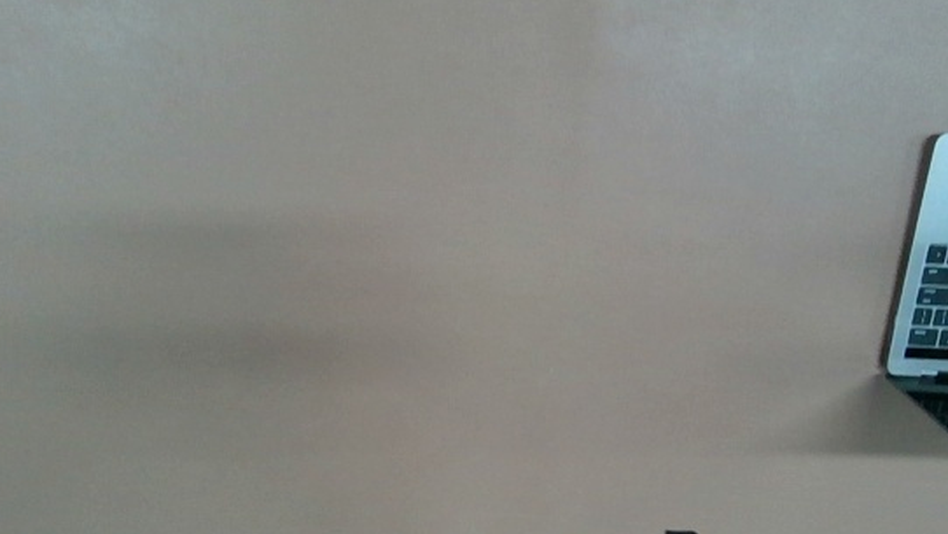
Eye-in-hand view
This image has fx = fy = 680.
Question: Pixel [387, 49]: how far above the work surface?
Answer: ~0.0 in

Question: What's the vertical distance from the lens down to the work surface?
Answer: ~21.8 in

